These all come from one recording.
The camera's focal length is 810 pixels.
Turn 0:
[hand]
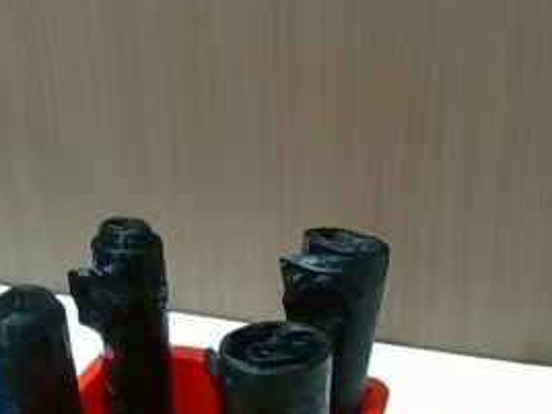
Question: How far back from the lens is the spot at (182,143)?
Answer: 647 mm

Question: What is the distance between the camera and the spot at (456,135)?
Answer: 579 mm

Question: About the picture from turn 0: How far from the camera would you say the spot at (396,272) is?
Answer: 631 mm

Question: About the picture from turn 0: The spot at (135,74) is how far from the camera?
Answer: 639 mm

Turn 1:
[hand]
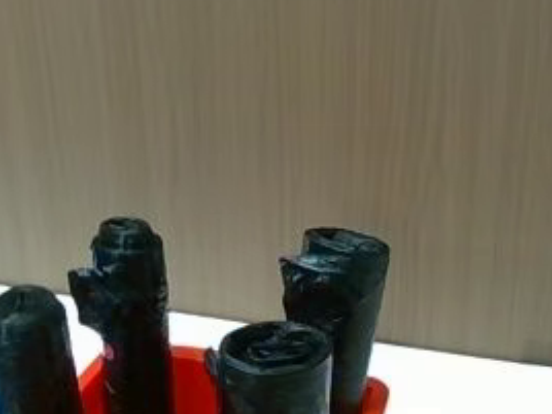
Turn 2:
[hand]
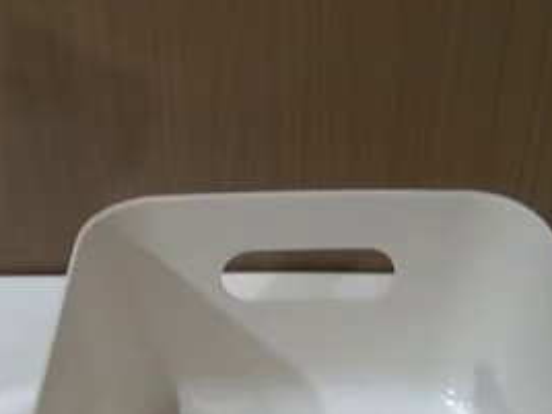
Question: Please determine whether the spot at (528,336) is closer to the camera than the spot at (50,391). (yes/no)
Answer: No

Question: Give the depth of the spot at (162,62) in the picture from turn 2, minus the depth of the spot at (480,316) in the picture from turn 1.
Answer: -210 mm

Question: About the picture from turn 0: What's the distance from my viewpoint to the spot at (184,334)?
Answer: 673 mm

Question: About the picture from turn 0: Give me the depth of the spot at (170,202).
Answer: 670 mm

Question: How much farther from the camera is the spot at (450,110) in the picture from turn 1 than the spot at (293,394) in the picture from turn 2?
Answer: 170 mm

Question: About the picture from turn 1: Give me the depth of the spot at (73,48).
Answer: 647 mm

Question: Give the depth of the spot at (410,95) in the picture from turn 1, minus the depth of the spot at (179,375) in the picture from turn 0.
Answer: 77 mm

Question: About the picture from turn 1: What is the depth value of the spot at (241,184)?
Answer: 644 mm

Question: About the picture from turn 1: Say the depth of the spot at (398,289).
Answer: 635 mm

